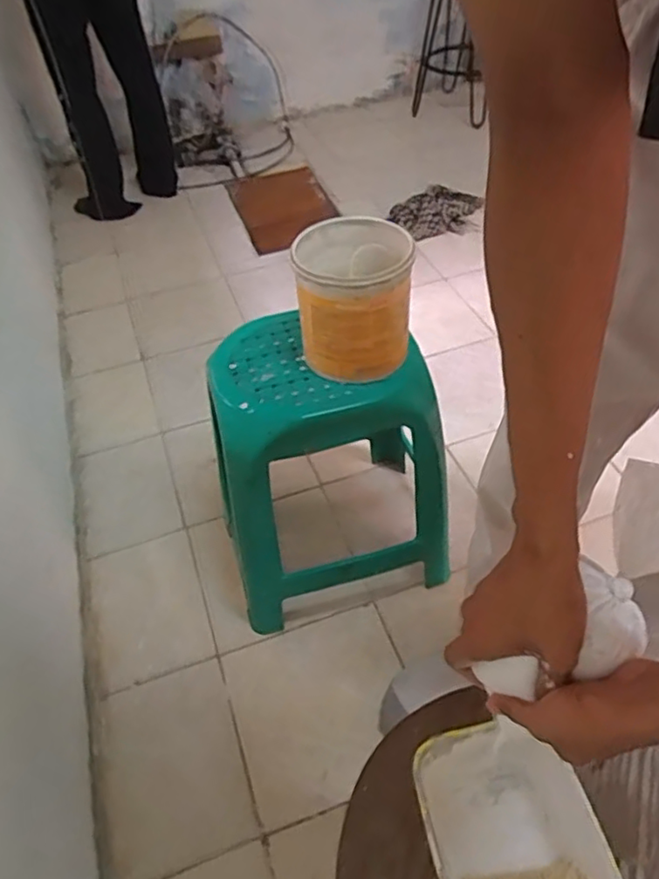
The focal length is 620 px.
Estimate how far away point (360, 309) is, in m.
0.763
